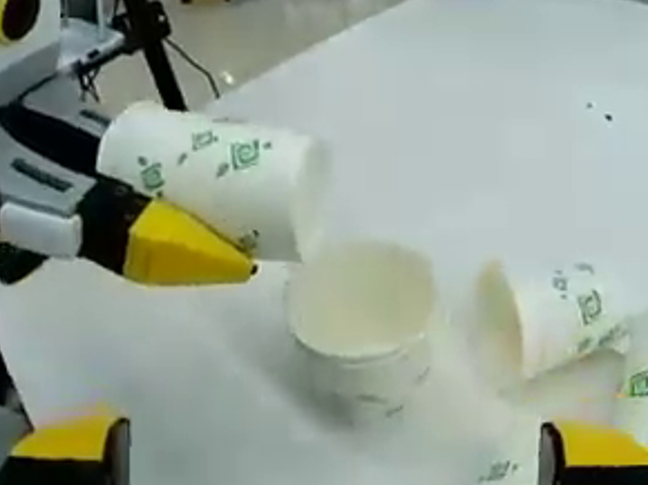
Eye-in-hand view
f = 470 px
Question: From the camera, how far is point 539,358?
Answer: 22.9 cm

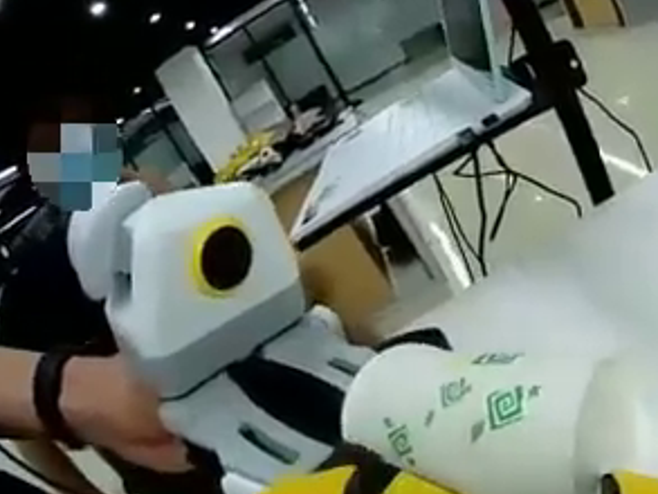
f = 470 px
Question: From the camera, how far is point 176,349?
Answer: 15.9 cm

